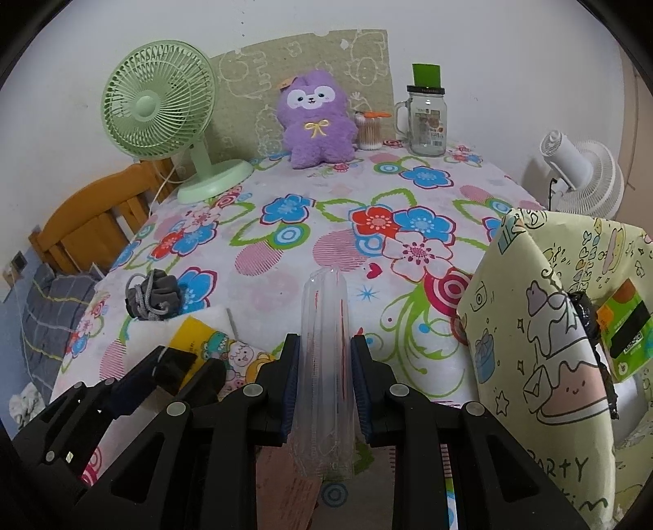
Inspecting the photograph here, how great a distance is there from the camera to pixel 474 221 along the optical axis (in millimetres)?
252

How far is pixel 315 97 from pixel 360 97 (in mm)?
137

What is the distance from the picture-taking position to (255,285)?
9.07 inches

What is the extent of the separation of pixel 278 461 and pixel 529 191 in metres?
0.932

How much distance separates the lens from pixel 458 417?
0.213 feet

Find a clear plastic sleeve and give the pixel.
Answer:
(325, 326)

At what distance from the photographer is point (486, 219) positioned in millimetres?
253

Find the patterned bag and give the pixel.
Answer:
(543, 326)

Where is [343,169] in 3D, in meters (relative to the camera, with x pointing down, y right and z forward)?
(-0.186, 0.032, 0.397)

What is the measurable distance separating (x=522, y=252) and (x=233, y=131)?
1.976 feet

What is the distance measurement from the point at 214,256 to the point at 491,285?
0.274m

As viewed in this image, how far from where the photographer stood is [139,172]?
47.5 cm

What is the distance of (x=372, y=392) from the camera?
7.8cm

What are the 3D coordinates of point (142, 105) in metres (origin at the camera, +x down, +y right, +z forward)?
(-0.259, -0.271, 0.229)

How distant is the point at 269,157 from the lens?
0.519 metres

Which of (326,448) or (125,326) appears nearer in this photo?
(326,448)

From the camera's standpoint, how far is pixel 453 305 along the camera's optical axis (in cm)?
18.1

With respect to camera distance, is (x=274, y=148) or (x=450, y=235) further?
(x=274, y=148)

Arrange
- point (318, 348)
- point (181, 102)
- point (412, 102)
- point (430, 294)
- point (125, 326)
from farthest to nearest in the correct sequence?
1. point (412, 102)
2. point (181, 102)
3. point (125, 326)
4. point (430, 294)
5. point (318, 348)
